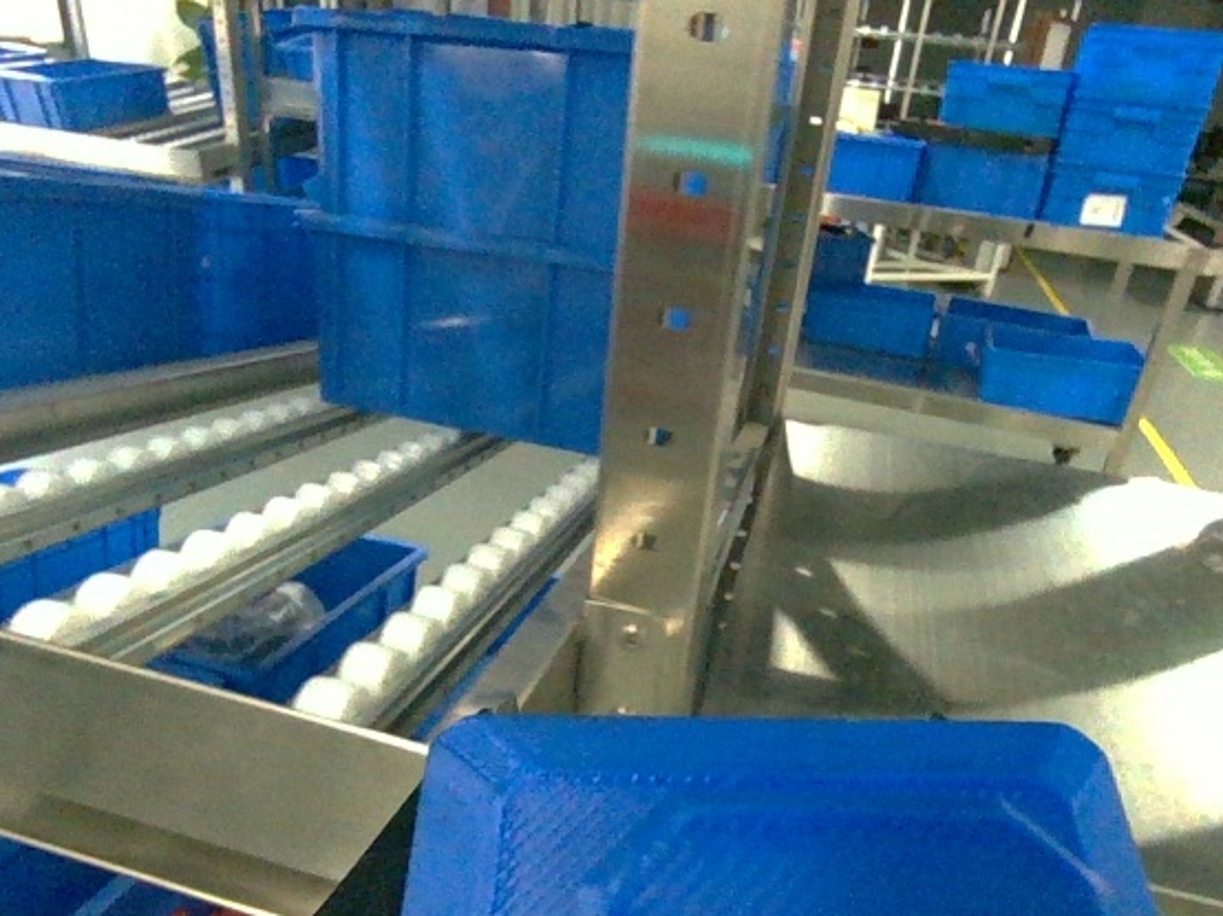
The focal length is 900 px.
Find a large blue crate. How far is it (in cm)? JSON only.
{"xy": [636, 888], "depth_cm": 6.6}
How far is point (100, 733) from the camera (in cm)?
35.1
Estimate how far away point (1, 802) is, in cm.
36.9
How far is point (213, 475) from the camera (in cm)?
70.8
